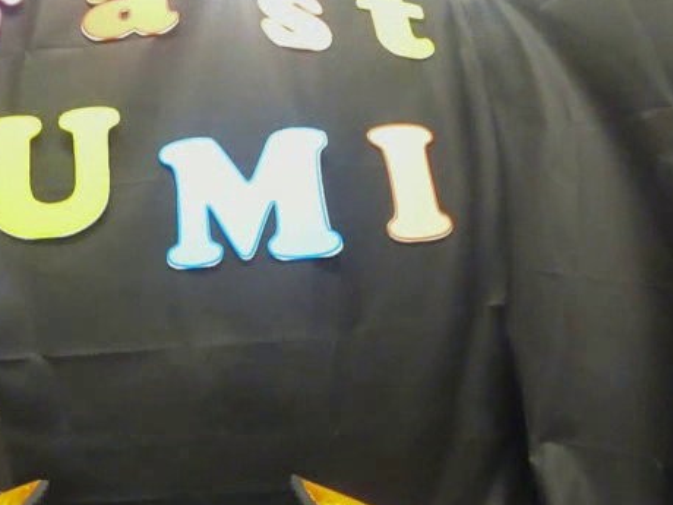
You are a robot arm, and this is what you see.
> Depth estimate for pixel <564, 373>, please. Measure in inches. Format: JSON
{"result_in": 34}
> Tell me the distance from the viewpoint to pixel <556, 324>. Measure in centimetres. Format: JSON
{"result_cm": 90}
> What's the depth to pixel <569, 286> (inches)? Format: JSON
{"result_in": 35}
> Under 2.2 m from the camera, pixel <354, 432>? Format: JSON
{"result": true}
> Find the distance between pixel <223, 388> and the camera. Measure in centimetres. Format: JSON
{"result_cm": 89}
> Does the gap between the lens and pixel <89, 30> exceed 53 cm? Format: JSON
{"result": true}
